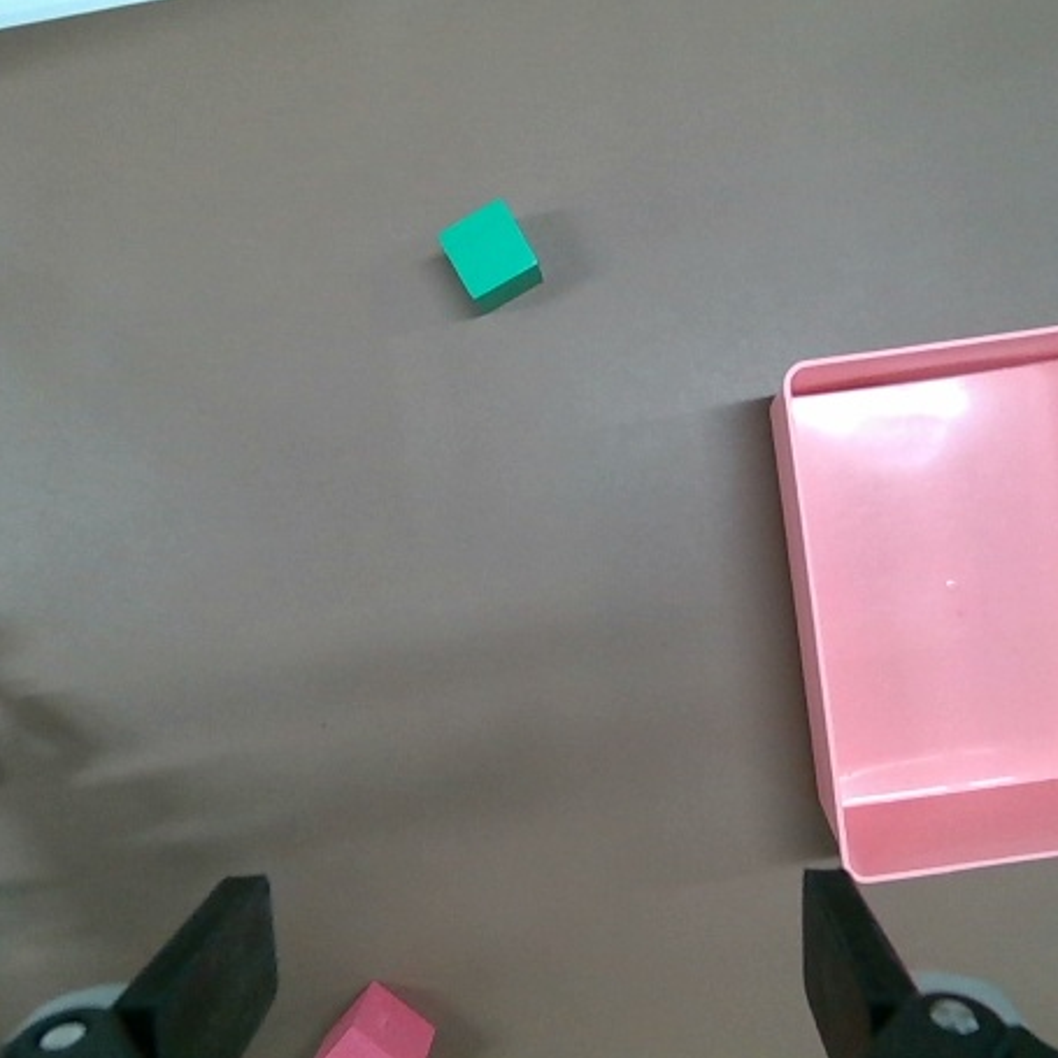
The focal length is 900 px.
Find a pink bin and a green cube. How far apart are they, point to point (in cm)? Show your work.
Pink bin: pixel (994, 494), depth ≈ 63.0 cm
Green cube: pixel (491, 256), depth ≈ 57.7 cm
Gap across the image ≈ 37.7 cm
Depth gap = 63.0 - 57.7 = 5.3 cm
Distance = sqrt(gap across the image^2 + depth gap^2) = sqrt(37.7^2 + 5.3^2) = 38.1 cm
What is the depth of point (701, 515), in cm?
63.5
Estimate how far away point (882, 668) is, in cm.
64.1
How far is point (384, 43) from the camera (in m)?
0.611
